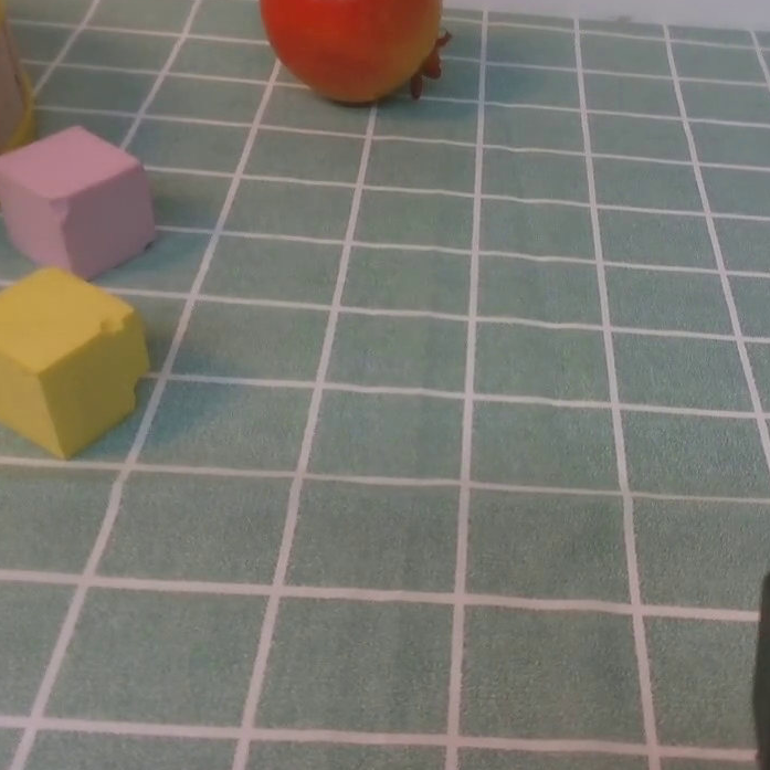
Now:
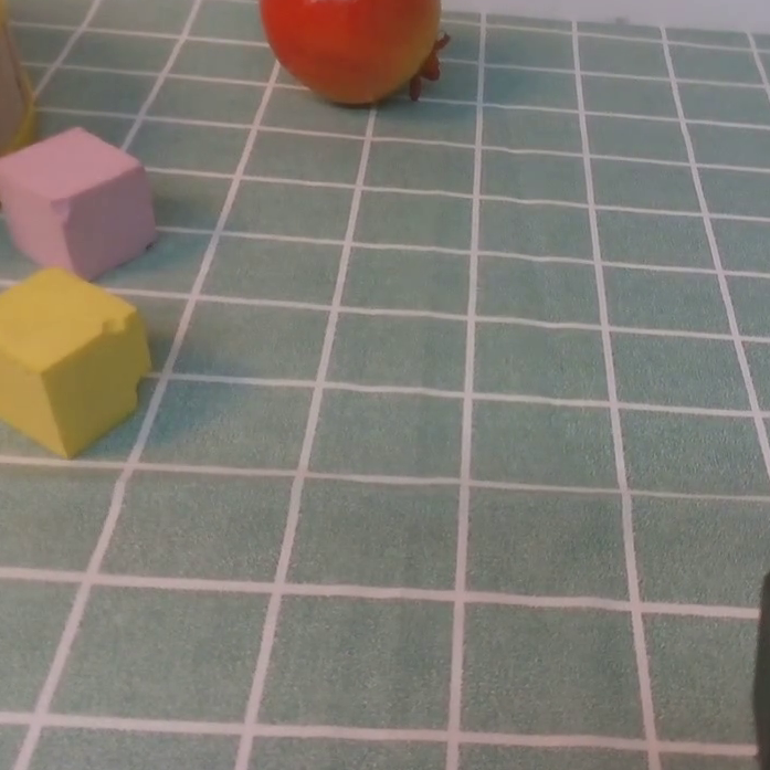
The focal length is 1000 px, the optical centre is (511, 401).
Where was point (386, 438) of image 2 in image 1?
[385, 438]
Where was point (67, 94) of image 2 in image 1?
[67, 92]
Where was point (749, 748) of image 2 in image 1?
[750, 753]
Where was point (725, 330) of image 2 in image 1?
[727, 331]
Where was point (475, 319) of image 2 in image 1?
[476, 320]
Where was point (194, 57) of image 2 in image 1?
[195, 56]
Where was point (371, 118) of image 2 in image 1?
[372, 117]
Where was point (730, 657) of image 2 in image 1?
[732, 661]
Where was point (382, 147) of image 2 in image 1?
[383, 146]
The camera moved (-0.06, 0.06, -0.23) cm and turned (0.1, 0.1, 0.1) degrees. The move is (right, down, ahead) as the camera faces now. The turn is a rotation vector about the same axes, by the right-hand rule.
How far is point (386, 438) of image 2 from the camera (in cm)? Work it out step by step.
Match in image 1: (385, 438)
Lens distortion: small
Corrected for the turn = (385, 438) rotated by (-0.1, -0.1, -0.1) degrees = (383, 440)
Parallax in x = 383 − 386 = -3 px, too small to triangulate
Depth by eye ≈ 30.5 cm
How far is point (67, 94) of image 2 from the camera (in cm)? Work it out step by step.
Match in image 1: (67, 92)
Lens distortion: small
Corrected for the turn = (67, 92) rotated by (-0.1, -0.1, -0.1) degrees = (65, 94)
Parallax in x = 65 − 67 = -2 px, too small to triangulate
Depth by eye ≈ 43.6 cm
